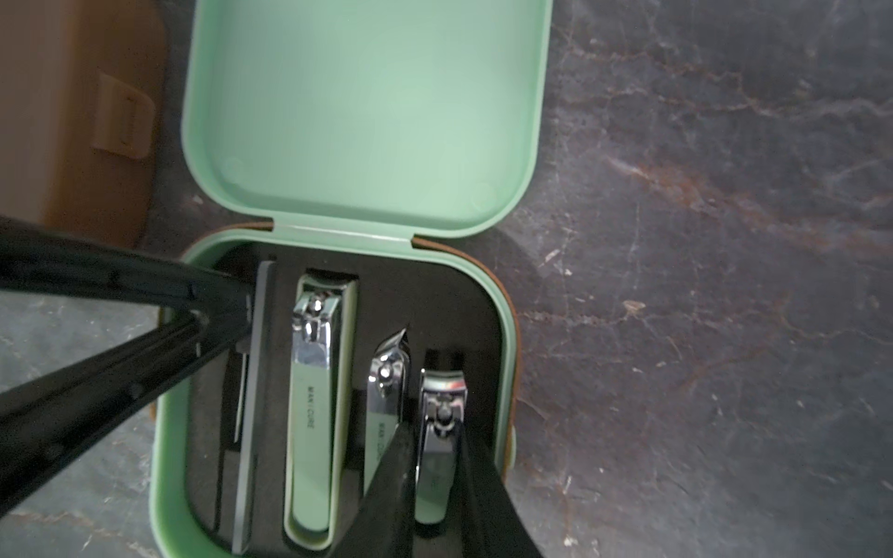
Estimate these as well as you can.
1. Should a helper move the mint green case at 361,113 left or right, as seen here, to put it in line with the gripper?
1. left
2. right
2
2. The small clipper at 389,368 to the left of the fingertips?
1. Yes
2. No
1
3. Considering only the image's vertical axis, to reach the mint green case at 361,113, which way does the small clipper need to move?
1. down
2. up
2
4. With a forward move of 6 in, do the fingertips end up beyond where they'd be level with the mint green case at 361,113?
1. Yes
2. No
1
